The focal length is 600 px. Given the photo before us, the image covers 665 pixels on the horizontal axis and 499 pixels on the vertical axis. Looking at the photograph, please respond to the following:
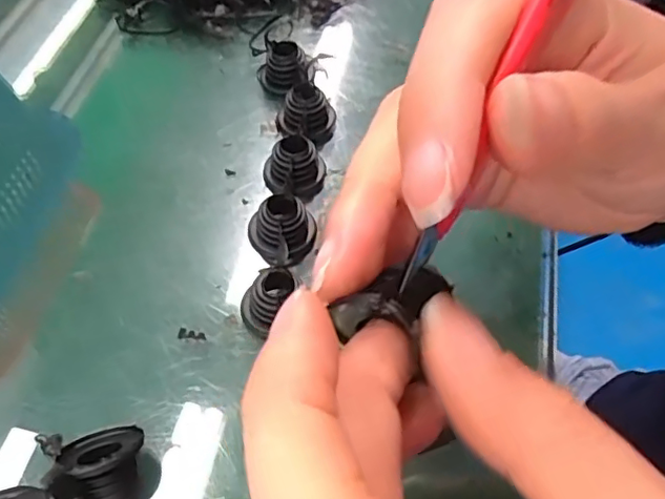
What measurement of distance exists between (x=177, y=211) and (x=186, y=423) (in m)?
0.449

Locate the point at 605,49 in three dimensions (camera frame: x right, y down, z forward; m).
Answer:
(0.060, -0.044, 0.140)

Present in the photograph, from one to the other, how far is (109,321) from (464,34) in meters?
0.555

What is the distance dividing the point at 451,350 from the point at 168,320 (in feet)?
1.843

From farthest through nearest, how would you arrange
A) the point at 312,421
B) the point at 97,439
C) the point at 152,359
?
the point at 152,359 > the point at 97,439 > the point at 312,421

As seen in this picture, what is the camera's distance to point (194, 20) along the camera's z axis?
1.090 ft

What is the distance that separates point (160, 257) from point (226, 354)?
131 millimetres

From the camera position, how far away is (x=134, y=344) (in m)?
0.606

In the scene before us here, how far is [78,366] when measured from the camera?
57.0 centimetres

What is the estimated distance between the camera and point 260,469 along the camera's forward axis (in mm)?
73

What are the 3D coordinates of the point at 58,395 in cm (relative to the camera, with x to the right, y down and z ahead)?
(-26.9, 14.3, 55.8)

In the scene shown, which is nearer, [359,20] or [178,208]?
[359,20]

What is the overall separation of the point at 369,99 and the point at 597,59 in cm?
17.1

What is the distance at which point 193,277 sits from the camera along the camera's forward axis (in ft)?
2.102

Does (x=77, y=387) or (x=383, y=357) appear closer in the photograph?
(x=383, y=357)

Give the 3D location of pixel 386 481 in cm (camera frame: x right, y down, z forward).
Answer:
(0.8, 3.7, 9.4)

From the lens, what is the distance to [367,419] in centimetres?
10.0

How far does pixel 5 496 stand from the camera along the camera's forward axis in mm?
155

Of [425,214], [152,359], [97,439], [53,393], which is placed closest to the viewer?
[425,214]

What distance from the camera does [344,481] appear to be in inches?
2.81

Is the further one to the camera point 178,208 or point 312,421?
point 178,208

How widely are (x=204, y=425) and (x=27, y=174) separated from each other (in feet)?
1.960

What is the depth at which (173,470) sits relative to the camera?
0.901 meters
